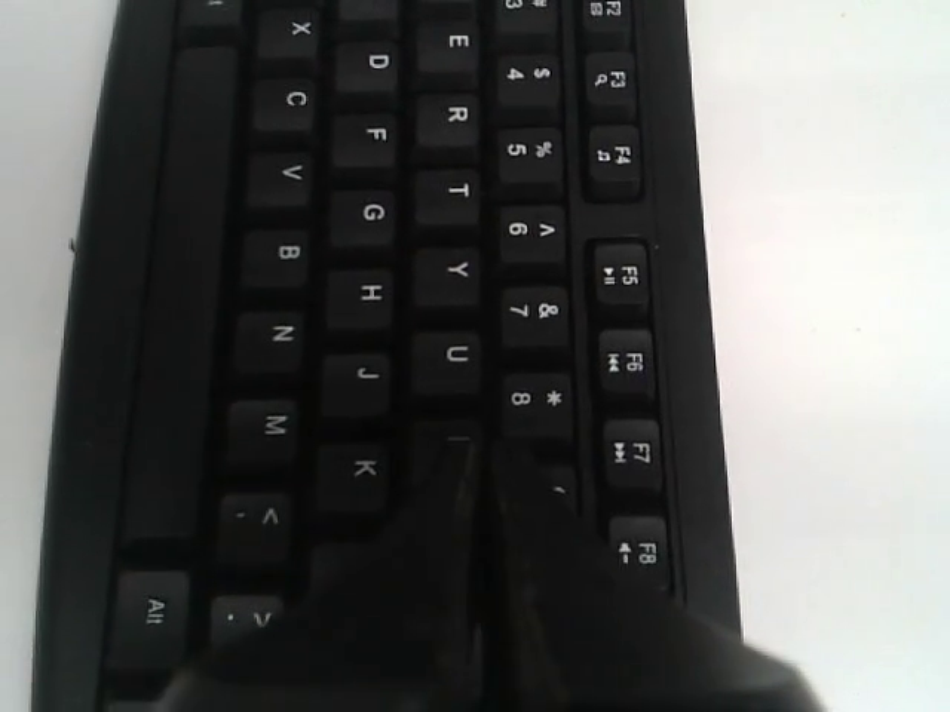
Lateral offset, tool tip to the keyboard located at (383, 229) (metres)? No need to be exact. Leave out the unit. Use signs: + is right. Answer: -0.02
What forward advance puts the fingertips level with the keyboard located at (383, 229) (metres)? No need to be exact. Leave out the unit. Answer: 0.06
